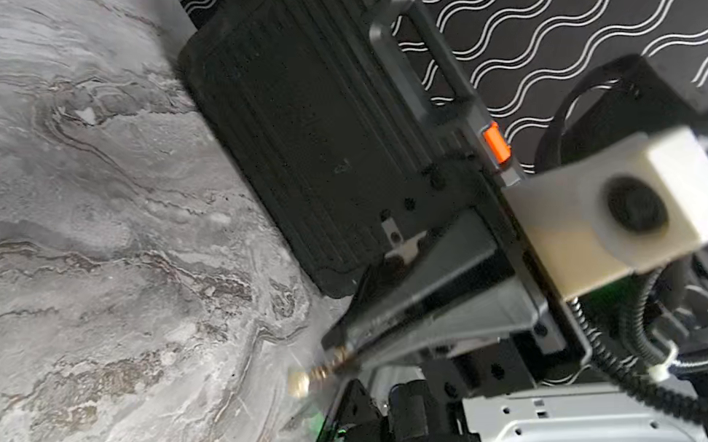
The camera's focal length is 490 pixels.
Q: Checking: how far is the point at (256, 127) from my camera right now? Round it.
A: That's 0.59 metres.
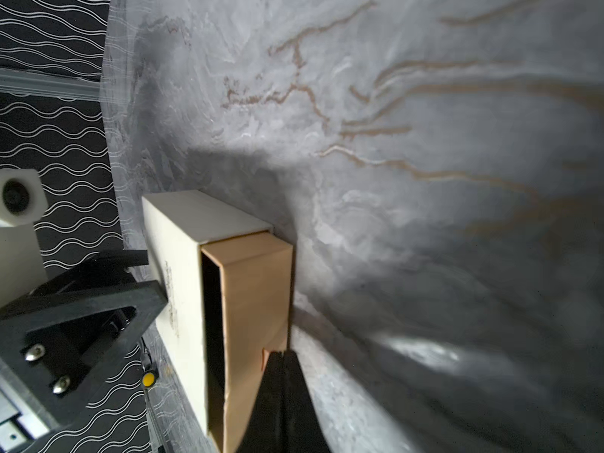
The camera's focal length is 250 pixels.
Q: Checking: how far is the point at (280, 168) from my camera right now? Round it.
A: That's 0.10 metres.
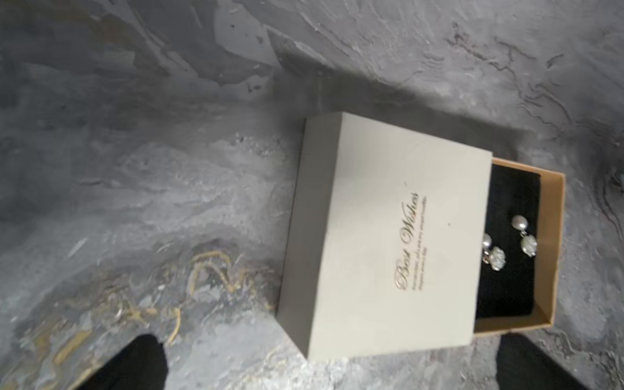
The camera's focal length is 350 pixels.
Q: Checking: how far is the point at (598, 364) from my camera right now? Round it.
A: That's 0.31 metres.
